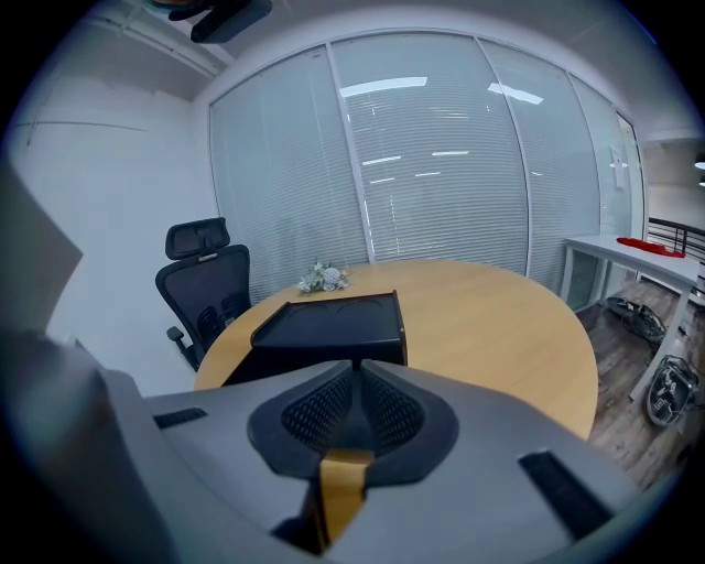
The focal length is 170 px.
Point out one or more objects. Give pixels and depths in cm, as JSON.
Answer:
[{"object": "box", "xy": [329, 323], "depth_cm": 25.7}, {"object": "black office chair", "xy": [203, 280], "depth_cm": 61.6}]

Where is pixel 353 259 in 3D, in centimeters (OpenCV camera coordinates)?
(-1.4, -13.1, 99.2)

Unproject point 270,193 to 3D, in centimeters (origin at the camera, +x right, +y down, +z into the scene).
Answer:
(-53.8, -55.8, 91.9)

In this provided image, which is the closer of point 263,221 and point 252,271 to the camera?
point 263,221

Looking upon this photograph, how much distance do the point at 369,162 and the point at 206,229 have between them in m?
0.878

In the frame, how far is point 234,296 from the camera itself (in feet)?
2.633

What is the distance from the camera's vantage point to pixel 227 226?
1023mm

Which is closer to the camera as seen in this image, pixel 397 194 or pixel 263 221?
pixel 397 194

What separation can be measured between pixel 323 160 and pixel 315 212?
308 mm

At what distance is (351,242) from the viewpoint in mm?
962

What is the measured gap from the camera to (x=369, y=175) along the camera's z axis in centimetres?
82.1

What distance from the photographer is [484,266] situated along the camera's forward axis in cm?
56.2

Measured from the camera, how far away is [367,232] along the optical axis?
92.3cm

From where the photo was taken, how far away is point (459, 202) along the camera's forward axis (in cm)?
79.1

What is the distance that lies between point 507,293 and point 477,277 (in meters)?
0.140

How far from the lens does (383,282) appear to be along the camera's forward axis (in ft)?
1.938

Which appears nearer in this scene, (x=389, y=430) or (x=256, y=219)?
(x=389, y=430)

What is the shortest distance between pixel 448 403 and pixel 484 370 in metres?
0.199
